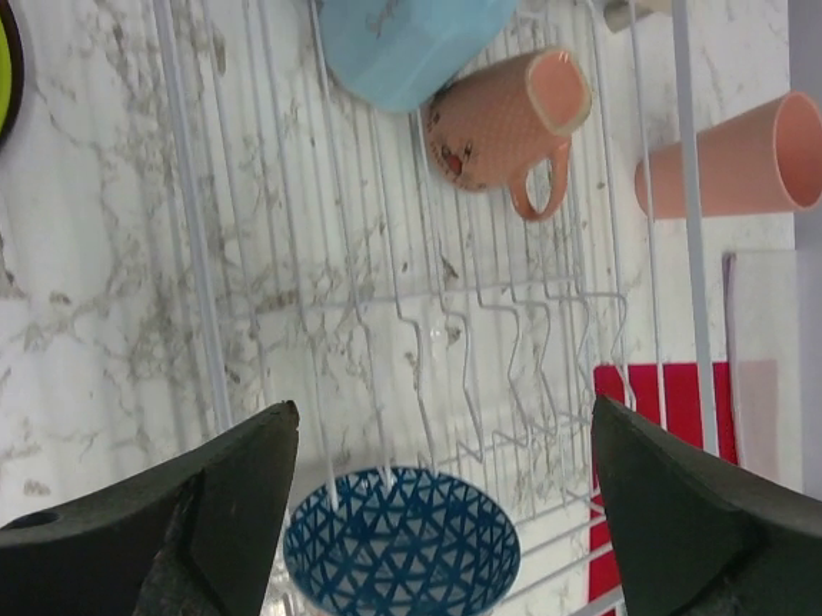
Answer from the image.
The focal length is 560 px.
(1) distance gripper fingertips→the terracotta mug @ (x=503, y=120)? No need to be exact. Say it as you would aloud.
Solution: twenty centimetres
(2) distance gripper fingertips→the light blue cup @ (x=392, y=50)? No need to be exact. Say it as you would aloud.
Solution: twenty-one centimetres
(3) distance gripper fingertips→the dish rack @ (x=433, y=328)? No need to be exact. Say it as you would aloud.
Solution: twenty-four centimetres
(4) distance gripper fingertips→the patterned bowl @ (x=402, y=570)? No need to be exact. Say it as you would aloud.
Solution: twenty centimetres
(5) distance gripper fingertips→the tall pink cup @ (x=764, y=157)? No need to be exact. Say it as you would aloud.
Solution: thirty-six centimetres
